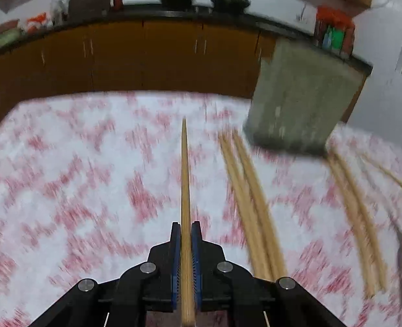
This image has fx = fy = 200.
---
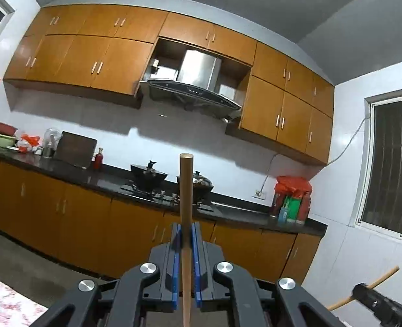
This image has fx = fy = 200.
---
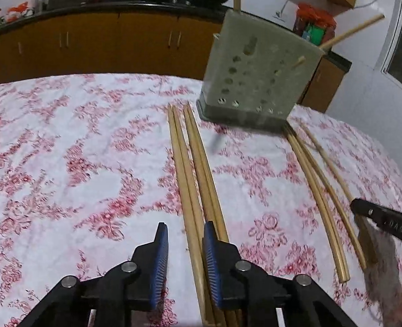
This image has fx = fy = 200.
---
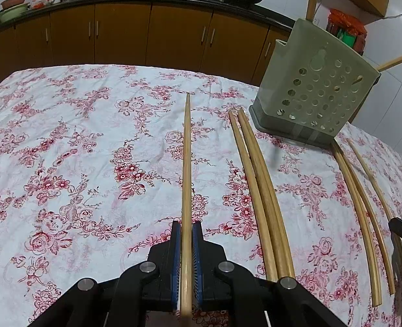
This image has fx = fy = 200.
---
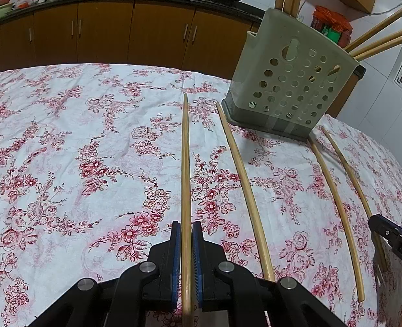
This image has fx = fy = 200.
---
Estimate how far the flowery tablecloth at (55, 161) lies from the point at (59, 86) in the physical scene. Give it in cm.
Around 14.8 cm.
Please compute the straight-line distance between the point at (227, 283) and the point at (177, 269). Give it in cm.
Around 2.2 cm.
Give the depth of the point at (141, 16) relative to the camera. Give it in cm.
Around 96.4 cm.
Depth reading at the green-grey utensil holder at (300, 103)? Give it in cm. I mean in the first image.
Around 21.8 cm.
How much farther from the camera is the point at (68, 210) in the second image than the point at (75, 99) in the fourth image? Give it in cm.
99.0 cm.
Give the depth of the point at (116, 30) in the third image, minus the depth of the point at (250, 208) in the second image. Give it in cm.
-107.6 cm.
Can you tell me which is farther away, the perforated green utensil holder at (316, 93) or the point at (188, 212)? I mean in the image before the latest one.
The perforated green utensil holder at (316, 93).
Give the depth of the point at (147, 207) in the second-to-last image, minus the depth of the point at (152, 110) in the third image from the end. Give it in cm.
-11.3 cm.
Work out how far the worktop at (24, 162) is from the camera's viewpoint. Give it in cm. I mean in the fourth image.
Around 12.9 cm.
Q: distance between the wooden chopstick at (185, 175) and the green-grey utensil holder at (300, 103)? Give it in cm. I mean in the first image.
Around 16.9 cm.
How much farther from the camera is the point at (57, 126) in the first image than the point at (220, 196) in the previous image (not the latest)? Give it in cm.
8.9 cm.
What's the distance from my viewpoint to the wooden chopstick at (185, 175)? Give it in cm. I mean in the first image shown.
Around 16.7 cm.
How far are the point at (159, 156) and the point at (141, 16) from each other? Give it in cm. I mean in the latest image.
Around 125.1 cm.
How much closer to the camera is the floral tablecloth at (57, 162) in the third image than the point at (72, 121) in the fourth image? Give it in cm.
2.4 cm.
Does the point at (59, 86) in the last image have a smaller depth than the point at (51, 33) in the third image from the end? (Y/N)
Y.
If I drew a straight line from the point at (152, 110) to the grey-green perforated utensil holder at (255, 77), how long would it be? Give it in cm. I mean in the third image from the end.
Around 13.5 cm.
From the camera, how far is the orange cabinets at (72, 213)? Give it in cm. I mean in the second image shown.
Around 120.2 cm.
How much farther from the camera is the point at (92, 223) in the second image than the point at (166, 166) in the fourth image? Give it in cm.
107.1 cm.
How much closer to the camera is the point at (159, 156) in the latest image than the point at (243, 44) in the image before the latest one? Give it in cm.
98.4 cm.
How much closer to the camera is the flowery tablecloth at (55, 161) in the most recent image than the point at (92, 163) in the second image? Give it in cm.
159.7 cm.
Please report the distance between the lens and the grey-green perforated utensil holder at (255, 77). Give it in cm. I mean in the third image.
Around 21.9 cm.
